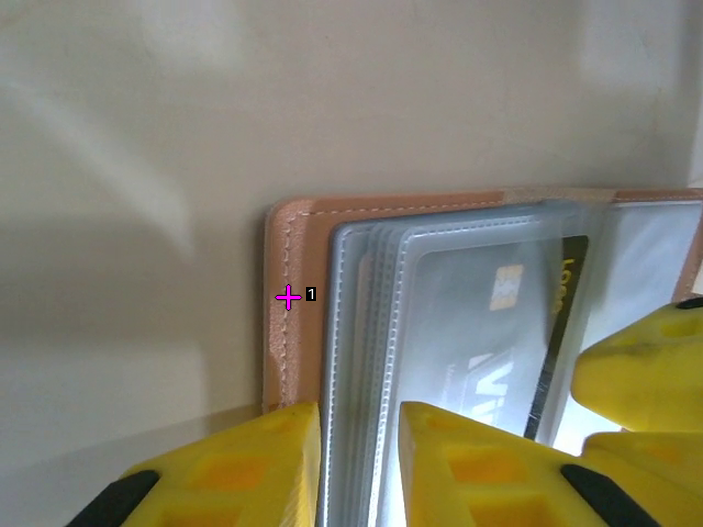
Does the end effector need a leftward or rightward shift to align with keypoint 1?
Easy: left.
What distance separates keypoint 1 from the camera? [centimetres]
8.5 cm.
